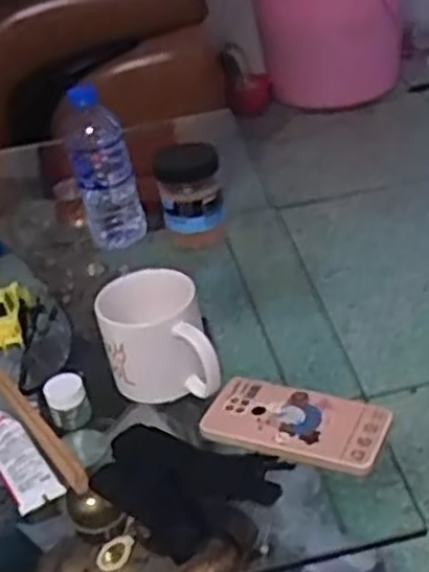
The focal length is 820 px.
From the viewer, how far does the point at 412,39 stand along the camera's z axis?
2691 millimetres

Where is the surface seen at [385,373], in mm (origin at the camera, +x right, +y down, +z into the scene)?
(295, 152, 1394)

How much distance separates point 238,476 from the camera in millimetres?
636

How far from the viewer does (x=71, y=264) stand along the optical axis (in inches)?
49.42

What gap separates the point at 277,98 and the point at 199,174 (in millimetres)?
1940

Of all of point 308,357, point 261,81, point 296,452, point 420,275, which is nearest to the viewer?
point 296,452

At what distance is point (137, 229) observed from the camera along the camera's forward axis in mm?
1055

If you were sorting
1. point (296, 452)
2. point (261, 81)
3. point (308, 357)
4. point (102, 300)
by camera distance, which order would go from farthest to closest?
point (261, 81) → point (308, 357) → point (102, 300) → point (296, 452)

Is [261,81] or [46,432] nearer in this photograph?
[46,432]

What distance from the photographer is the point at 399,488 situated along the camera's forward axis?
1.156 m

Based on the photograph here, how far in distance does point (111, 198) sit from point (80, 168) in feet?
0.172

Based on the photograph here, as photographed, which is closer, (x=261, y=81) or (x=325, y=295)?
(x=325, y=295)

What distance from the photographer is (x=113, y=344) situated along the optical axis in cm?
73.4

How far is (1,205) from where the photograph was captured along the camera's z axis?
2.327 metres

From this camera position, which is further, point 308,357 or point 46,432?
point 308,357

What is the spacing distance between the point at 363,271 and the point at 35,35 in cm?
83.7

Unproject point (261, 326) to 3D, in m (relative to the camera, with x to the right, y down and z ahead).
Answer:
(0.086, 0.075, 1.505)

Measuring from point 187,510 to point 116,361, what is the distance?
181 mm

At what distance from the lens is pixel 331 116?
8.328 ft

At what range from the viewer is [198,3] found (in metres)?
1.582

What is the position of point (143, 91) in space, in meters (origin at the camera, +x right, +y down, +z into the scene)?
(-0.157, -0.437, 1.886)

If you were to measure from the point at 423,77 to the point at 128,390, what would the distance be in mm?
2228

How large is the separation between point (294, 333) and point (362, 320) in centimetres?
13.0
